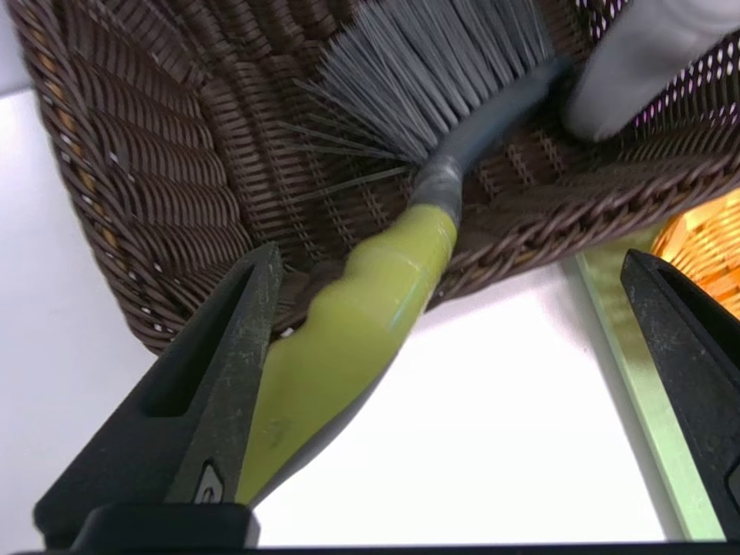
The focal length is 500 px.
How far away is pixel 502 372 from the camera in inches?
10.84

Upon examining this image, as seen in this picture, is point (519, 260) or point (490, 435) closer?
point (519, 260)

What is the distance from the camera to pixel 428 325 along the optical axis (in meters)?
0.281

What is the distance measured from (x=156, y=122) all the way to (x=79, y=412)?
0.164 meters

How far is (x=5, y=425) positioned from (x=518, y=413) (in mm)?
281

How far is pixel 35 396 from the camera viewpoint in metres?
0.287

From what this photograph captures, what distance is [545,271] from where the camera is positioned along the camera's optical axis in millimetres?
281

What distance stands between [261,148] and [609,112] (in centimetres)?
18.6

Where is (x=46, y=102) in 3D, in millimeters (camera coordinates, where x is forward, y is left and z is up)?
(193, 118, 64)

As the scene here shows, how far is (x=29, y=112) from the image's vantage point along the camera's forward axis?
0.310 m

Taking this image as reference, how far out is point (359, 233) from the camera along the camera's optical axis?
0.279 metres

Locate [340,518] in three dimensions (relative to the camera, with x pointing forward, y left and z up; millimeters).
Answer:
(270, 15, -130)

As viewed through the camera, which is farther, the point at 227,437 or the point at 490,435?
the point at 490,435

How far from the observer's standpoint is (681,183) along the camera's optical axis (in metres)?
0.187

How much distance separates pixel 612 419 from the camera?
0.269 m

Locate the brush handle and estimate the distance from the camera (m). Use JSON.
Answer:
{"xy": [355, 309], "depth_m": 0.136}

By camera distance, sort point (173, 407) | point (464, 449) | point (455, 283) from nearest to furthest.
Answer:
point (173, 407)
point (455, 283)
point (464, 449)

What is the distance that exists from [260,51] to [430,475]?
0.843 ft
